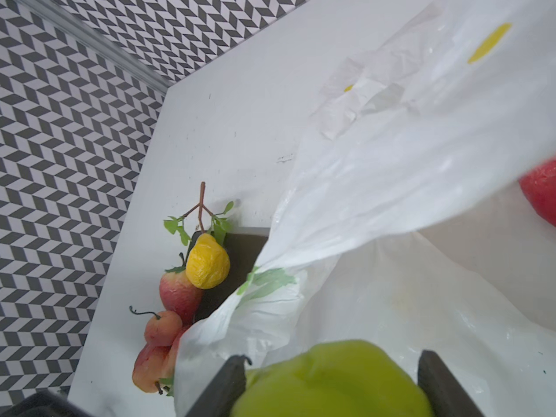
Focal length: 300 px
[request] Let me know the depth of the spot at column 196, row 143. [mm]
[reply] 559 millimetres
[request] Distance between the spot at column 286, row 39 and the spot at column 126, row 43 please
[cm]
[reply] 45.0 centimetres
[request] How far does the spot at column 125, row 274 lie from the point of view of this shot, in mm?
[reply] 587 millimetres
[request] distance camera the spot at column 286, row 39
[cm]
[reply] 46.2 centimetres
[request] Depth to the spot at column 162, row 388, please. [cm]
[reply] 35.0 centimetres
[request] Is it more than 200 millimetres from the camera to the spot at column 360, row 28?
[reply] yep
